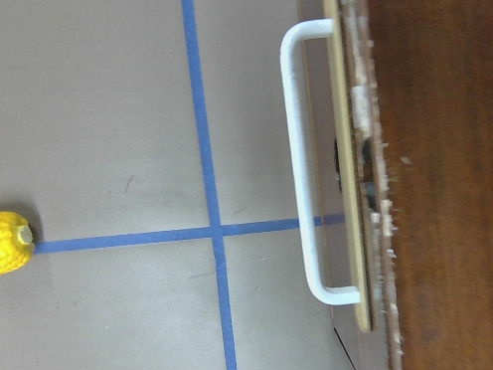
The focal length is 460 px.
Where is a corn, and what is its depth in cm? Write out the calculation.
Location: (9, 247)
Edge pixels: (8, 212), (8, 271)
Size in the image = 271 - 212 = 59 px
Physical size ≈ 4.7 cm
Distance = focal length · physical size / size in the image = 460 · 4.7 / 59 = 36.6 cm
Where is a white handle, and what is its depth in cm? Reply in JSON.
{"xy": [312, 29], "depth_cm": 25.1}
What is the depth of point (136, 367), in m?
0.431
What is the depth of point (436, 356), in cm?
24.1
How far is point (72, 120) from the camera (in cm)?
38.6
